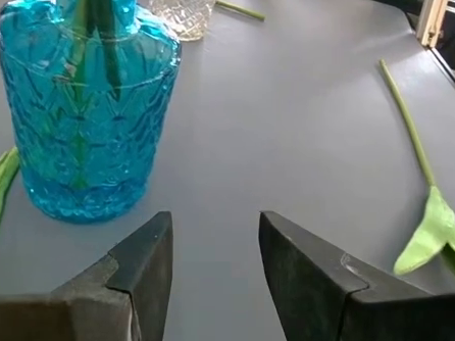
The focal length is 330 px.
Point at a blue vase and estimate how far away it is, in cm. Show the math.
Location: (86, 116)
Opposite edges: (12, 115), (173, 84)
Size in the image = sqrt((173 - 12)^2 + (115 - 84)^2) = 164 px
Real size ≈ 5.9 cm
Depth = focal length * real size / size in the image = 330 * 5.9 / 164 = 11.9 cm
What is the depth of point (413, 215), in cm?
22.1
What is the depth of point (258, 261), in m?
0.170
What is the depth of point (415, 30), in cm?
44.8
